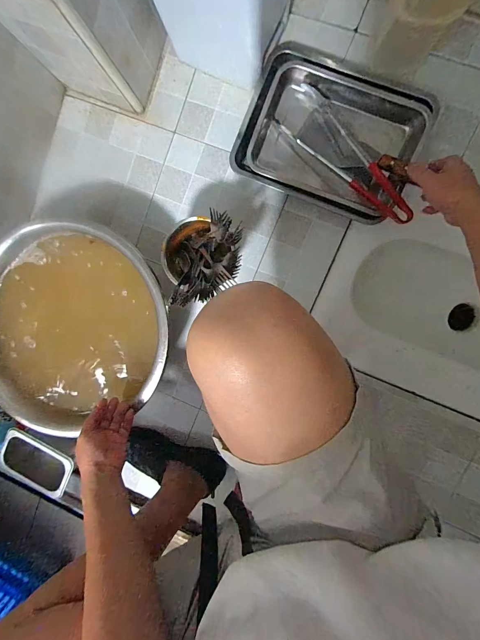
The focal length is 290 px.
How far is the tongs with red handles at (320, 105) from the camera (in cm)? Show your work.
Opposite edges: (274, 118), (400, 224)
Real span: about 33.0 cm
Span in the image = sqrt((400 - 274)^2 + (224 - 118)^2) = 165 px
Depth = focal length * real span / span in the image = 290 * 33.0 / 165 = 58.0 cm
